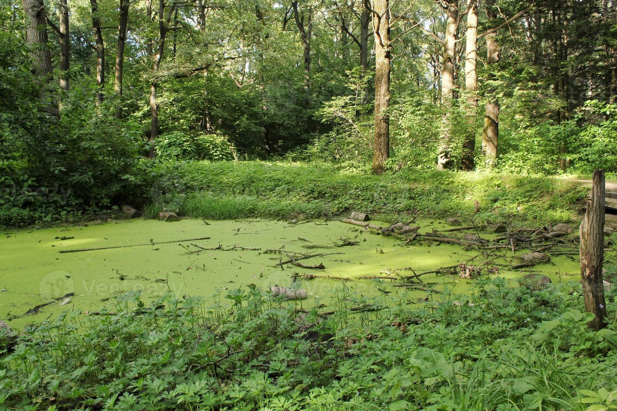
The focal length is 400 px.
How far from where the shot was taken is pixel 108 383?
5.89ft

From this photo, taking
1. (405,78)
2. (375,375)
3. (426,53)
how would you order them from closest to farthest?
(375,375) < (405,78) < (426,53)

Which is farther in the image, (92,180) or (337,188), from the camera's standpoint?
(337,188)

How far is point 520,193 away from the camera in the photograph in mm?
6188

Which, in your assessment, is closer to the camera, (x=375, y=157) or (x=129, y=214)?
(x=129, y=214)

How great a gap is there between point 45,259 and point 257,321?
2.96 metres

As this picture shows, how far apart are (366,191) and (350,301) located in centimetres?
488

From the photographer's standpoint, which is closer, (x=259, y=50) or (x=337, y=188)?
(x=337, y=188)

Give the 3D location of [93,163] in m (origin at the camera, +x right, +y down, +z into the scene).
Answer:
(-3.48, -0.68, 6.39)

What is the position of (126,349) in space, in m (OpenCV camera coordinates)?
(-0.89, 0.71, 1.94)

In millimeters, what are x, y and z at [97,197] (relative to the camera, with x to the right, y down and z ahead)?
(-3357, -130, 6289)

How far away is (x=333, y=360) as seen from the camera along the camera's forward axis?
72.9 inches

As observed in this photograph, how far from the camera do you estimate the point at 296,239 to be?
187 inches

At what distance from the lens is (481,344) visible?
5.73 ft

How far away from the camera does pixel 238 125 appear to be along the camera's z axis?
53.1ft

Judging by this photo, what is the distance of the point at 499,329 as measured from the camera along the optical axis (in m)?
1.86

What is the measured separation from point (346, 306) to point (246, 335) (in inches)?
25.4

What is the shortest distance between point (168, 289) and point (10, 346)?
41.9 inches

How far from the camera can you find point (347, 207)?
6711 millimetres

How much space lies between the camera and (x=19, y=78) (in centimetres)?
548

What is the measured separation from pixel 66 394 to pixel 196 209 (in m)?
4.98

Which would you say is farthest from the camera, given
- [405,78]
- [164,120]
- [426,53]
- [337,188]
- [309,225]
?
[426,53]

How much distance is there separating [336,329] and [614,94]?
11176 millimetres
